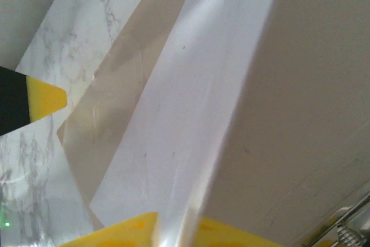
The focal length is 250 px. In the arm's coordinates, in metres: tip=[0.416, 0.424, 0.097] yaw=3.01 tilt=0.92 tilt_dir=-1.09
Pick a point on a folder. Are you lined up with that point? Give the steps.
Folder: pixel (310, 102)
Spot straight below the gripper: (248, 215)
Offset right in the picture ≈ 0.043 m
Offset up in the picture ≈ 0.064 m
Picture right, in the arm's axes = (cos(yaw), sin(yaw)) = (cos(3.01), sin(3.01)) = (-0.991, 0.131)
Picture up, in the arm's axes = (-sin(yaw), cos(yaw)) = (-0.131, -0.991)
Move = offset right × picture right + offset up × picture up = 0.043 × (-0.991, 0.131) + 0.064 × (-0.131, -0.991) = (-0.051, -0.058) m
New position = tip + move = (0.416, 0.424) + (-0.051, -0.058) = (0.365, 0.366) m
Distance to move = √((-0.051)² + (-0.058)²) = 0.077 m
Lined up (within 0.02 m)? 0.077 ≥ 0.02, so no
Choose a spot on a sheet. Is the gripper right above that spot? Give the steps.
Sheet: pixel (177, 128)
Spot straight below the gripper: (248, 215)
Offset right in the picture ≈ -0.054 m
Offset up in the picture ≈ 0.066 m
Picture right, in the arm's axes = (cos(yaw), sin(yaw)) = (cos(3.01), sin(3.01)) = (-0.991, 0.131)
Picture up, in the arm's axes = (-sin(yaw), cos(yaw)) = (-0.131, -0.991)
Move = offset right × picture right + offset up × picture up = -0.054 × (-0.991, 0.131) + 0.066 × (-0.131, -0.991) = (0.045, -0.072) m
New position = tip + move = (0.416, 0.424) + (0.045, -0.072) = (0.461, 0.352) m
Distance to move = √(0.045² + (-0.072)²) = 0.085 m
Lined up (within 0.02 m)? 0.085 ≥ 0.02, so no
